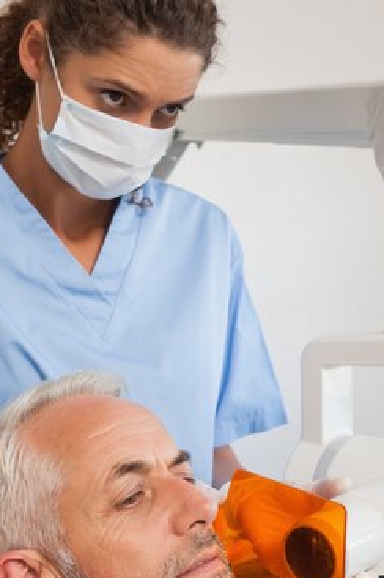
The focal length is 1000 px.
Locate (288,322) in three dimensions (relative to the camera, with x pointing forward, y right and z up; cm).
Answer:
(268, 26, -9)

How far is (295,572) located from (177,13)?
0.67 meters

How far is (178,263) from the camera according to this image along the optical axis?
154 centimetres

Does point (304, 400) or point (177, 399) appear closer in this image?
point (304, 400)

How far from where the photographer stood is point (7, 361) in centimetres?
135

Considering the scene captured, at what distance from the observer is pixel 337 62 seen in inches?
108

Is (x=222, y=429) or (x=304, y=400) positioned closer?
(x=304, y=400)

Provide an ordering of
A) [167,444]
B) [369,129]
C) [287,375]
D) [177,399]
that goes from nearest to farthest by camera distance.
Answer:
[369,129], [167,444], [177,399], [287,375]

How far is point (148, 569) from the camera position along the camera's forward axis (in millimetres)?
1100

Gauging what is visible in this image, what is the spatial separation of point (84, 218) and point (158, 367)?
0.82 ft

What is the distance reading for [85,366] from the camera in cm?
140

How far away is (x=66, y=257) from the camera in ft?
4.72

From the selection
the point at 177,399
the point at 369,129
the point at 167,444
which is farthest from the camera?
the point at 177,399

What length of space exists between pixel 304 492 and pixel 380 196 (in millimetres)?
2022

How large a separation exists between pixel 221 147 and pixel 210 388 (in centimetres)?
116

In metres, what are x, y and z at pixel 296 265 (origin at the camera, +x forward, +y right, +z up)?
(2.69, 0.28, 0.06)

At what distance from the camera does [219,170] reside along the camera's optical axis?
2546 mm

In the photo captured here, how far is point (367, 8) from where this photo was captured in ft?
9.15

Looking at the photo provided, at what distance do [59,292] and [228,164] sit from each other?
1.21 metres

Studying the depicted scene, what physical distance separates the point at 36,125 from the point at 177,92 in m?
0.23

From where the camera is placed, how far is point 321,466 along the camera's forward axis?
100cm

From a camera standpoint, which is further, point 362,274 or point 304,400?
point 362,274

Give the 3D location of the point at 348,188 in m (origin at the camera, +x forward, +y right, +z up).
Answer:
(2.79, 0.43, 0.27)
